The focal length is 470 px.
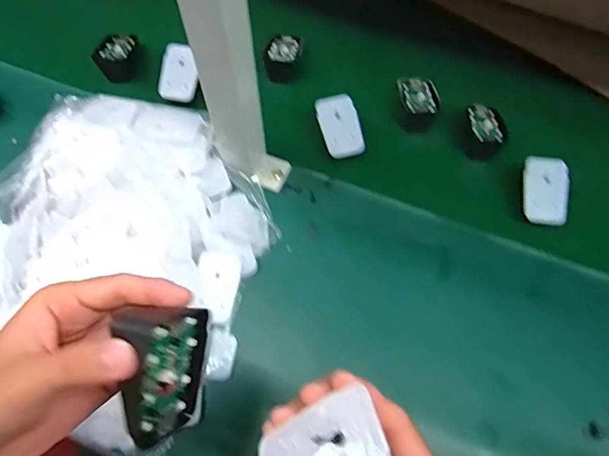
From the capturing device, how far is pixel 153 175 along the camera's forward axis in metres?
0.479

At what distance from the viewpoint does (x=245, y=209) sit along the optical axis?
0.501m

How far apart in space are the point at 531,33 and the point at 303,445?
635 millimetres

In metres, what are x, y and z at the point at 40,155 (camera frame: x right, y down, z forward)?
(-0.275, -0.075, 0.489)

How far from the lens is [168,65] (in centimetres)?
57.7

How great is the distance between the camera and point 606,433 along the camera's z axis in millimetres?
435

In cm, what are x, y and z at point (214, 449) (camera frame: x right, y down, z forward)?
(-8.2, 20.2, 42.6)

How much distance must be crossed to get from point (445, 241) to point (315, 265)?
143 mm

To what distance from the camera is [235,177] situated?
1.659ft

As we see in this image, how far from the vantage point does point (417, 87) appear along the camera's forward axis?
58.2 centimetres

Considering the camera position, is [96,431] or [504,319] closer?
[96,431]

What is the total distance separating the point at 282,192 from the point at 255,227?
0.196 ft

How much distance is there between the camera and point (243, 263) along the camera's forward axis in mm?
485

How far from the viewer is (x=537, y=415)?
0.435 m

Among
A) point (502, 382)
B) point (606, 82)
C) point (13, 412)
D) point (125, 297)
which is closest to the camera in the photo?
point (13, 412)

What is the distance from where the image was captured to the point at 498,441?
0.430 metres

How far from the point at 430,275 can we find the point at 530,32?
39.3cm

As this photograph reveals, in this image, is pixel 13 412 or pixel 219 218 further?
pixel 219 218

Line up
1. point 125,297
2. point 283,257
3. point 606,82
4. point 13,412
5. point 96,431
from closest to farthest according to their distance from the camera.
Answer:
point 13,412 → point 125,297 → point 96,431 → point 283,257 → point 606,82

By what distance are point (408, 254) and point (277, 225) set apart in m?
0.144

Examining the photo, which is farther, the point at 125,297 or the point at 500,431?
the point at 500,431

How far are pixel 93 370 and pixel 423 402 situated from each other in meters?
0.323

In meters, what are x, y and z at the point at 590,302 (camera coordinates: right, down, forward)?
(0.289, 0.075, 0.473)
